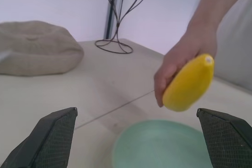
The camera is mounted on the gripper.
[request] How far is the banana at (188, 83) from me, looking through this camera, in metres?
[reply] around 0.209 metres
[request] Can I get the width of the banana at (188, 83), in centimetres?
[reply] around 3.9 centimetres
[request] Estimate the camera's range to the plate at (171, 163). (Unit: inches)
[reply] around 10.4 inches
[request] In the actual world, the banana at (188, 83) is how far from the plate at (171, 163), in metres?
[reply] around 0.125 metres
